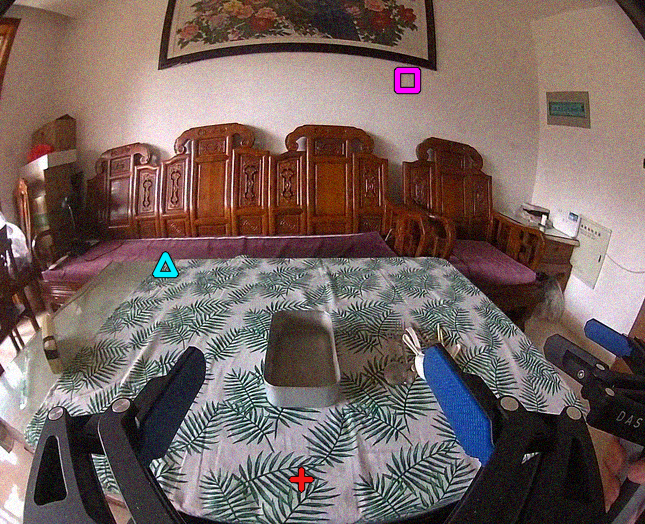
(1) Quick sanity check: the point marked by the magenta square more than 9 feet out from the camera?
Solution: no
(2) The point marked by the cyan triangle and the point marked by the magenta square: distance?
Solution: 5.5 feet
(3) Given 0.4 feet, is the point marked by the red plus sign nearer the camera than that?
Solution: no
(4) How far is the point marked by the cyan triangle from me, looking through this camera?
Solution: 2.8 feet
